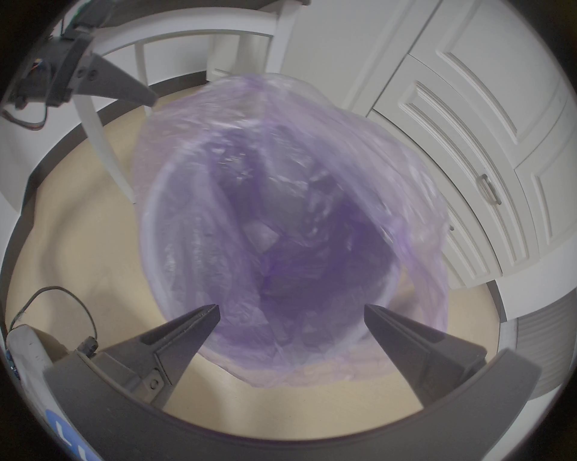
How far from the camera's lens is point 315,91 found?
379 millimetres

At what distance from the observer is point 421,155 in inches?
12.82

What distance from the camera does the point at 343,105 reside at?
1.209ft

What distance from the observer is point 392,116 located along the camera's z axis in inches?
12.10

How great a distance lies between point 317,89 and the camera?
373mm

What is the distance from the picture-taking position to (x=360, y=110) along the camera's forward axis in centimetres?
35.0
